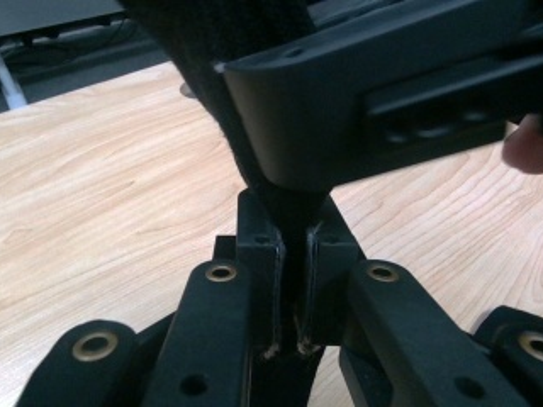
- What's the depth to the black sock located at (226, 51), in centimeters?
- approx. 7.4 cm
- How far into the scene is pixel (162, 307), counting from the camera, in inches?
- approx. 9.8 in
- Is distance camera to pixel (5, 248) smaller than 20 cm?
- no
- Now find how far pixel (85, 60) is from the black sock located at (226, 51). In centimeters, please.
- approx. 197.5 cm
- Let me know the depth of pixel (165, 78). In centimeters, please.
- approx. 46.5 cm
